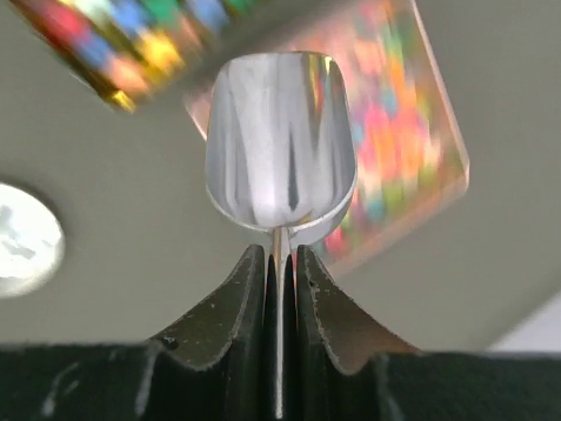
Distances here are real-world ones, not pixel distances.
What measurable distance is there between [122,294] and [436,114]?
296 millimetres

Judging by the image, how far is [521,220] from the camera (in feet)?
1.608

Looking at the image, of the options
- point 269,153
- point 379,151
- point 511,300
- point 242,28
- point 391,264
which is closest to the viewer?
point 269,153

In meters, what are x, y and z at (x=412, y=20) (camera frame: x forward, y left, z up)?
(0.320, -0.094, 0.136)

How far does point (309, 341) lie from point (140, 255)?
318mm

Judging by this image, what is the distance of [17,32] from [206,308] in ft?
0.918

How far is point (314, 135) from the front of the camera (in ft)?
0.405

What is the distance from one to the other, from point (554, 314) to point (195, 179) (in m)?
0.498

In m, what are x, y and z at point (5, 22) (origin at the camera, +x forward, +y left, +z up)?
(0.284, 0.171, 0.117)

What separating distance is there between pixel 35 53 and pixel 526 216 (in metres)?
0.480

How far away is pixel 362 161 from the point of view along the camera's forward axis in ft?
1.279

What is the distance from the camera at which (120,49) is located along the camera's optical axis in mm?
295

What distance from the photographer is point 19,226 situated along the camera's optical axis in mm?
333

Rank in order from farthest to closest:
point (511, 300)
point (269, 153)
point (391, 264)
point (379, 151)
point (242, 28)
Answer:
1. point (511, 300)
2. point (391, 264)
3. point (379, 151)
4. point (242, 28)
5. point (269, 153)

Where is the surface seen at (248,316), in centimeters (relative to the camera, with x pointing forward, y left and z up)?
(8.9, 0.6, -2.0)

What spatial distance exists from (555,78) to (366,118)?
0.690 feet

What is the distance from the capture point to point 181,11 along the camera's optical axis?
0.977ft

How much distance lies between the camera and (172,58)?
30.6cm

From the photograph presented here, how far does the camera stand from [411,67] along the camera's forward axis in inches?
14.06

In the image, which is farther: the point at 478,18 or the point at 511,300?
the point at 511,300

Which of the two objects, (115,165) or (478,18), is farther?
(478,18)

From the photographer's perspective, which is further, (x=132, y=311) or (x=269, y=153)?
(x=132, y=311)

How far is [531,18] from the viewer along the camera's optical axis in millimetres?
394
